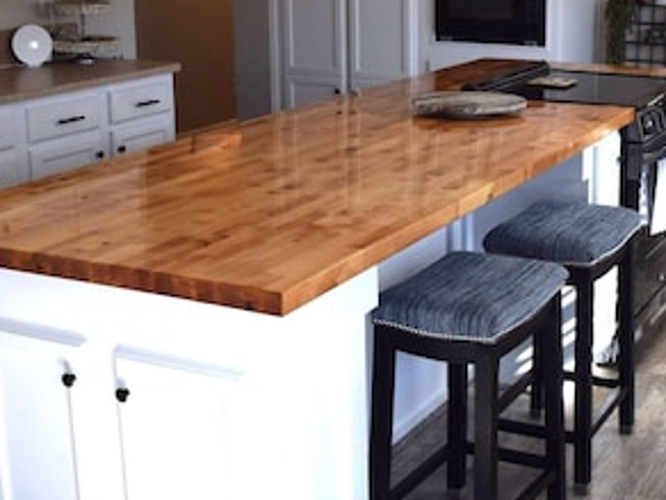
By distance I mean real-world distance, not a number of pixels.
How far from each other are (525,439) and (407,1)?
11.5 ft

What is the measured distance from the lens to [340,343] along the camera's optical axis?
2626mm

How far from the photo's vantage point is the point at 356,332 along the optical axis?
8.77ft

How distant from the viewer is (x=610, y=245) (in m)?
3.43

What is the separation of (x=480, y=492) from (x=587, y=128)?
1259mm

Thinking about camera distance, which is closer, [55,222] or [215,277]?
[215,277]

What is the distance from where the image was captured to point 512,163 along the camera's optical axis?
10.3ft

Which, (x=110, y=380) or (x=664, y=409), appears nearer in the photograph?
(x=110, y=380)

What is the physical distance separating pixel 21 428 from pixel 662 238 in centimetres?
249

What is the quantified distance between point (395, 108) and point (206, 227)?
154 centimetres

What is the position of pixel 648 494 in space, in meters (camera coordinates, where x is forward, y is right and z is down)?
(3.35, 0.87, 0.68)

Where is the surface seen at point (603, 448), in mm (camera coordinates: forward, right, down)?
(3640, 809, 596)

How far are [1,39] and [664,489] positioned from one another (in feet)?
11.6

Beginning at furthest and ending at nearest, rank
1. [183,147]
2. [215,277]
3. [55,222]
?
1. [183,147]
2. [55,222]
3. [215,277]

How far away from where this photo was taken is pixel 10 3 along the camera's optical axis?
5521mm

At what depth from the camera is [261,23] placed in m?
7.13

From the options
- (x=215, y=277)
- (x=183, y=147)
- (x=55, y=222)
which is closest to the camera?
(x=215, y=277)

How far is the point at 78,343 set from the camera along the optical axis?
2.65 m

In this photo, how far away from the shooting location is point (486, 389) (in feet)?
8.99

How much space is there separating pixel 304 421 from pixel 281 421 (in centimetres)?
8

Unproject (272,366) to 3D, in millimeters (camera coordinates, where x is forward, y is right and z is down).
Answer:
(2413, -115, 225)

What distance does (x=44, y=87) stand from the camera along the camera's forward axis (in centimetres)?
486
